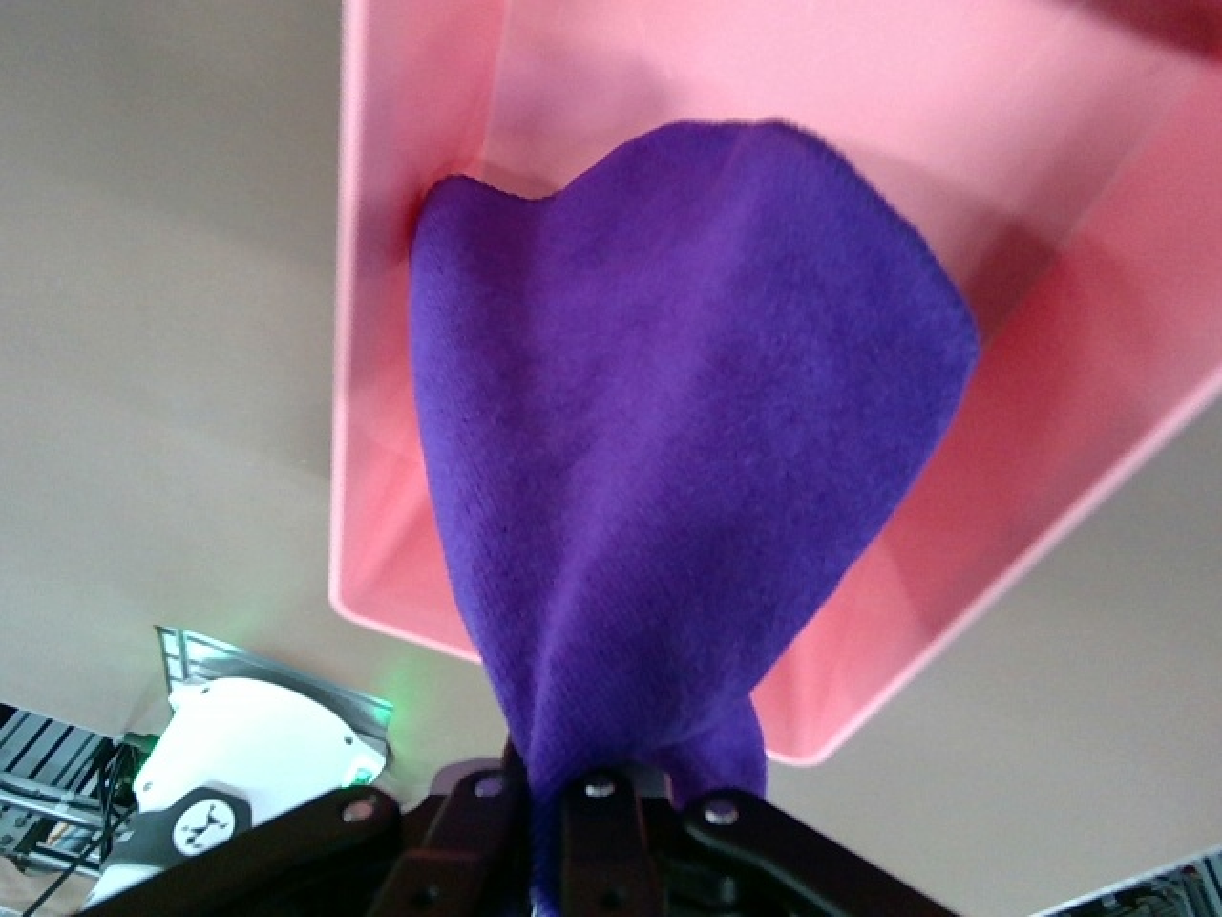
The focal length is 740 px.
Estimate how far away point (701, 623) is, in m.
0.14
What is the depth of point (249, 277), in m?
0.35
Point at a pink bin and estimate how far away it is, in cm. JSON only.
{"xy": [1041, 132], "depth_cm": 24.9}
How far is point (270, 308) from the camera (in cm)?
36.0
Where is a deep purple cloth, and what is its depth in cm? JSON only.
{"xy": [694, 362], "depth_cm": 15.0}
